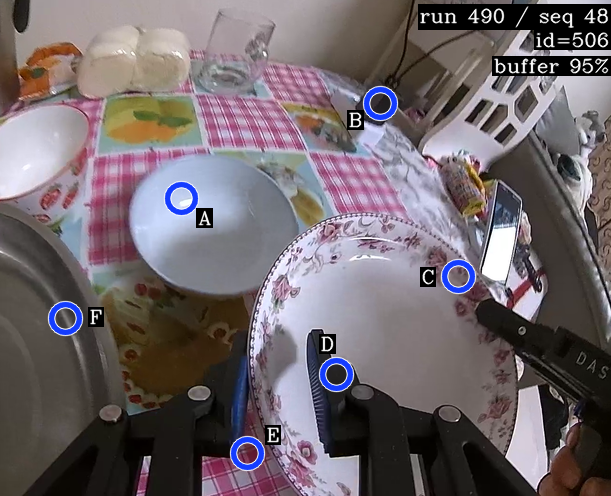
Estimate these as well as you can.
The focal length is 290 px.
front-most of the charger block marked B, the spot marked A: spot marked A
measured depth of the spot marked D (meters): 0.090
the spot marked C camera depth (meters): 0.188
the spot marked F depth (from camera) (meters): 0.120
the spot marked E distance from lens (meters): 0.155
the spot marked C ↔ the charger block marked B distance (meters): 0.301
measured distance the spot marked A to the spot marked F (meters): 0.119
